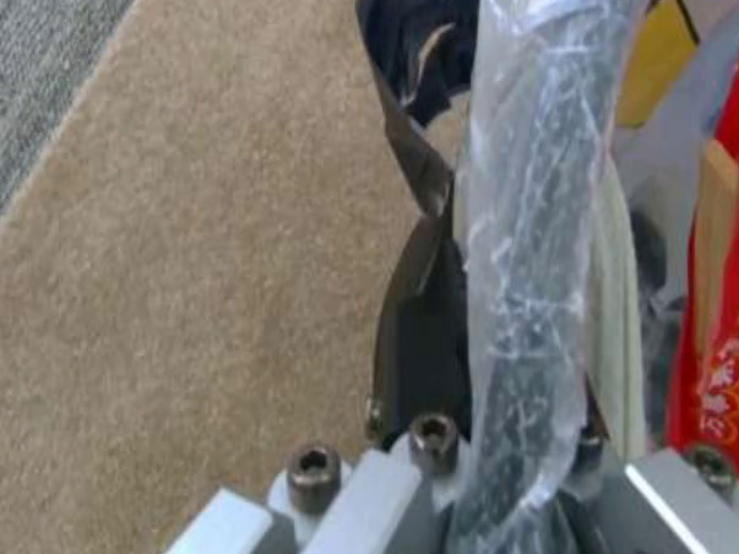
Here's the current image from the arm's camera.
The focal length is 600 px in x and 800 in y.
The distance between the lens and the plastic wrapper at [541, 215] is 9.4 centimeters.
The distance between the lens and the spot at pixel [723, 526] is 7.3 centimeters.
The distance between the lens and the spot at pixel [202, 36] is 44.2 centimeters.
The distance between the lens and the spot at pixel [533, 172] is 9.3 centimeters.
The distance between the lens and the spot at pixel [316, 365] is 37.1 centimeters.
